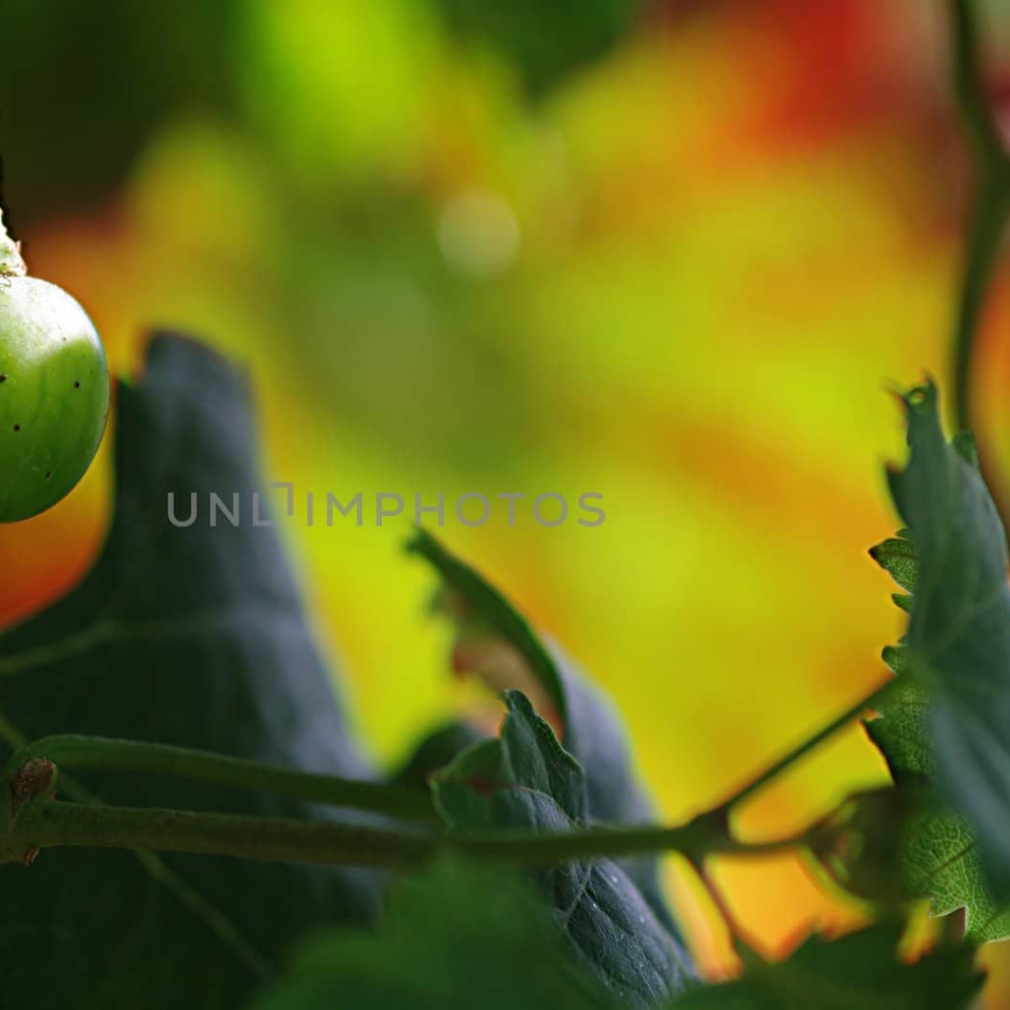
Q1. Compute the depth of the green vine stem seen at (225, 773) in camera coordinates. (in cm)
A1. approx. 14.9 centimetres

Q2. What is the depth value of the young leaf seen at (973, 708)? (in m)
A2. approx. 0.131 metres

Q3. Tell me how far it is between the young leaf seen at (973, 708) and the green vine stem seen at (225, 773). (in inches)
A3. approx. 1.8 inches

